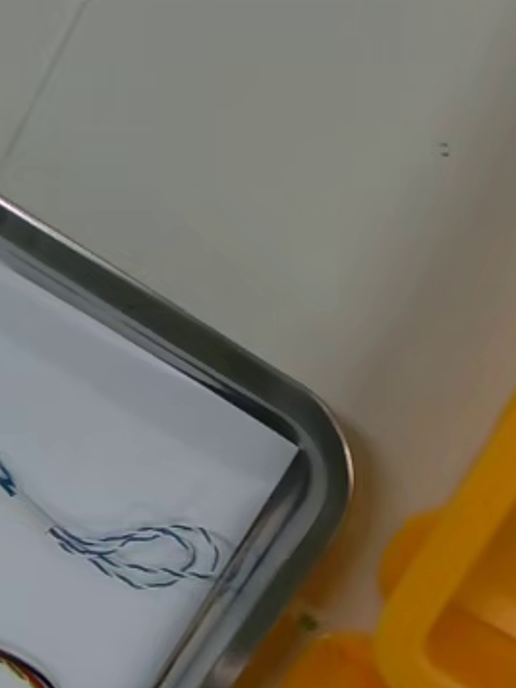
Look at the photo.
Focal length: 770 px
Tell me the distance from the camera to pixel (325,45). -> 28.8 centimetres
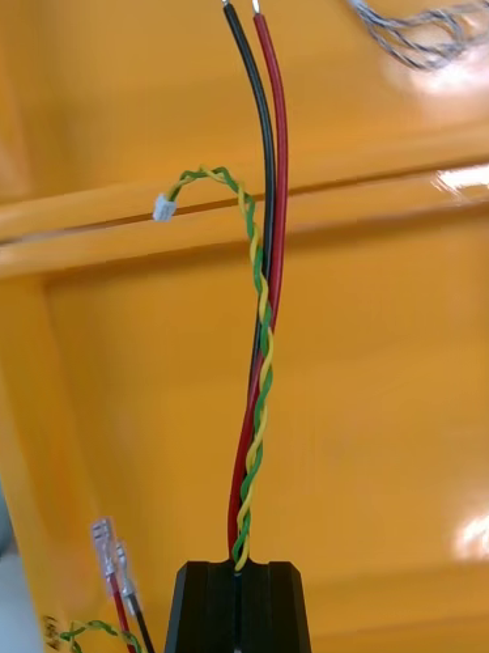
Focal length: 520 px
Tell me the distance from the camera to pixel (38,25). -> 28.0 centimetres
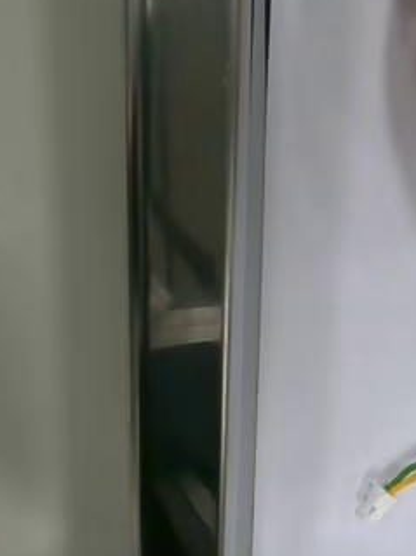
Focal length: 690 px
Tell me the distance from the camera to pixel (67,152). -> 10.6 centimetres
